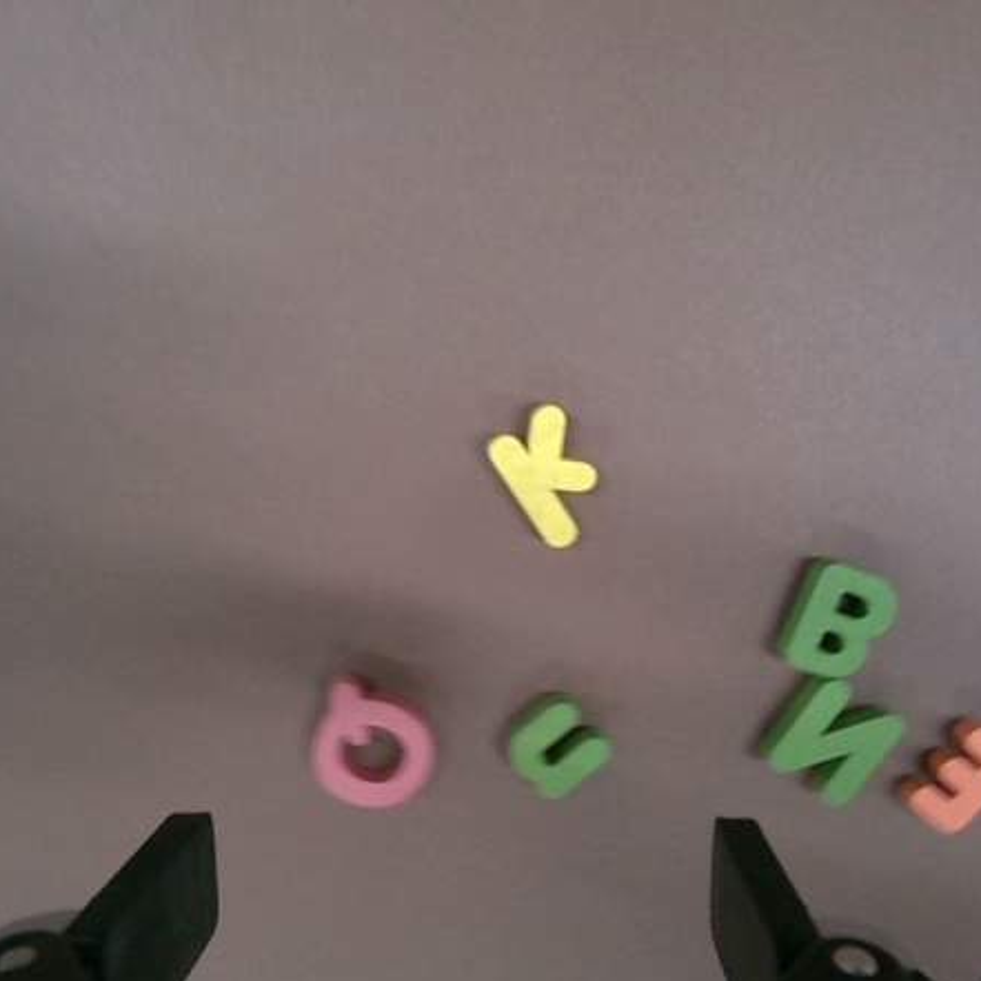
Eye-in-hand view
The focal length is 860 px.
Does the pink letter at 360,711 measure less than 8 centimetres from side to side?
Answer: Yes
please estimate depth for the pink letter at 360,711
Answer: 23.5 centimetres from the camera.
